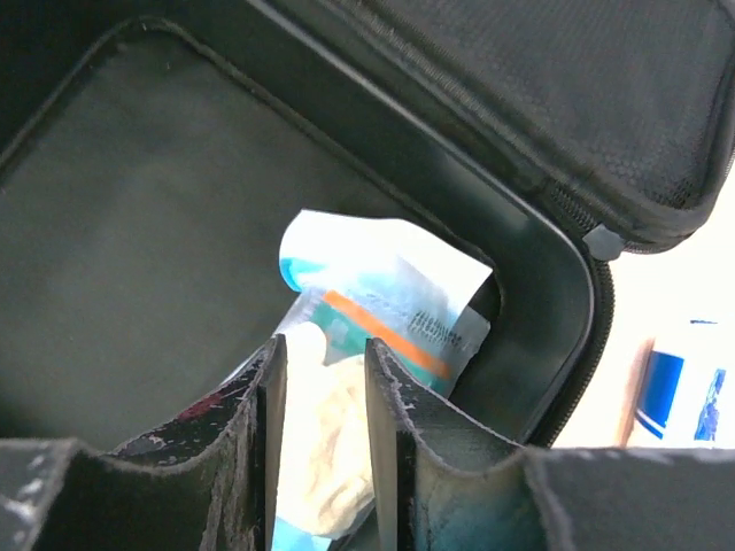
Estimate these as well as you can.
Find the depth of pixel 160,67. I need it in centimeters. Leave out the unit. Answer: 23.2
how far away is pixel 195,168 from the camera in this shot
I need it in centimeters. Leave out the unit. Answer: 23.2
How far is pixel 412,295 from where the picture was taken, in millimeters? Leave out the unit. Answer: 212
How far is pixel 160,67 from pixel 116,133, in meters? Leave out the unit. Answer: 0.038
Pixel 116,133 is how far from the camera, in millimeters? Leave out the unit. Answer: 228
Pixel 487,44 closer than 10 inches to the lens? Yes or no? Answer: yes
